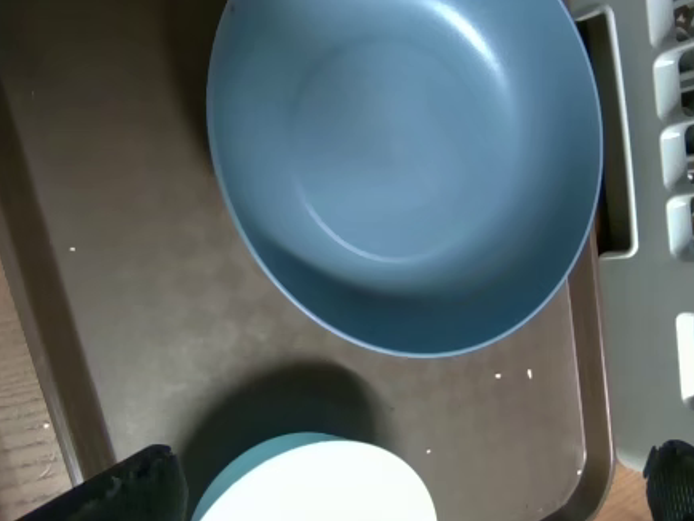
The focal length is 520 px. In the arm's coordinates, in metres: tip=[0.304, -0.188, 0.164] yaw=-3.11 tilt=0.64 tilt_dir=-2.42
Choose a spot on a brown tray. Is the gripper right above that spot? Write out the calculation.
Brown tray: pixel (186, 363)
Spot straight below the gripper: (228, 336)
Offset right in the picture ≈ -0.018 m
Offset up in the picture ≈ -0.011 m
Picture right, in the arm's axes = (cos(yaw), sin(yaw)) = (cos(-3.11), sin(-3.11)) = (-1.000, -0.032)
Picture up, in the arm's axes = (-sin(yaw), cos(yaw)) = (0.032, -1.000)
Move = offset right × picture right + offset up × picture up = -0.018 × (-1.000, -0.032) + (-0.011) × (0.032, -1.000) = (0.018, 0.012) m
Target = tip + move = (0.304, -0.188) + (0.018, 0.012) = (0.322, -0.176) m
Length of the move = √(0.018² + 0.012²) = 0.022 m
Lined up (within 0.02 m)? 0.022 ≥ 0.02, so no
